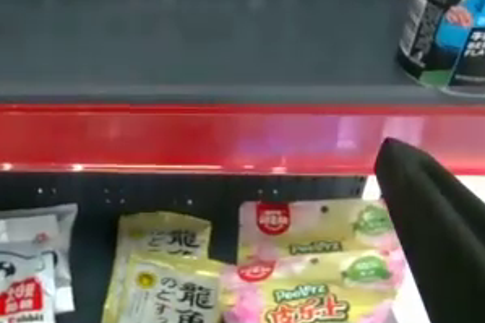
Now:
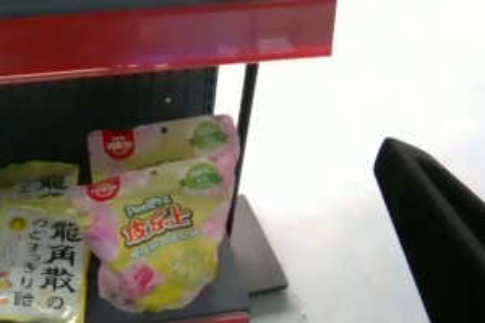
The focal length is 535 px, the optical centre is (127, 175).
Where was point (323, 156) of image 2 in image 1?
hidden
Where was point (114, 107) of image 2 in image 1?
hidden
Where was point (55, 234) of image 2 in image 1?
[184, 297]
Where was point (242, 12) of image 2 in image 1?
[484, 118]
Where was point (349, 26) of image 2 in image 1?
out of view
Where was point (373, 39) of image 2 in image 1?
out of view
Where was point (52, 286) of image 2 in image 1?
out of view
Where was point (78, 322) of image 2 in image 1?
out of view
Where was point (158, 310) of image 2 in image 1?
out of view
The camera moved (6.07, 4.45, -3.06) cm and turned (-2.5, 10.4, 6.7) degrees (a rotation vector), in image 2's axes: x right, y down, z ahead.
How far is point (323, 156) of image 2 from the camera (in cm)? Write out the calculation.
In image 1: hidden, so can't triangulate
Estimated depth ≈ 158.6 cm
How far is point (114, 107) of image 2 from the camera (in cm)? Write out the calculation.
In image 1: hidden, so can't triangulate
Estimated depth ≈ 80.3 cm
